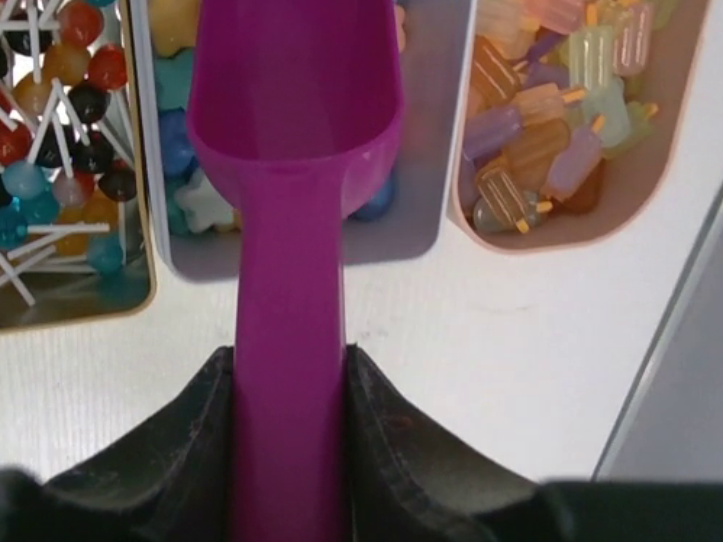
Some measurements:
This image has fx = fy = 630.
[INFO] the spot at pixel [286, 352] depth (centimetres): 11.5
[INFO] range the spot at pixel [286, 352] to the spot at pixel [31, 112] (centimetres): 14.7
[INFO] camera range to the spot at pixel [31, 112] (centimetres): 20.0
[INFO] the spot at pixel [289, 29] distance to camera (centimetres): 14.2
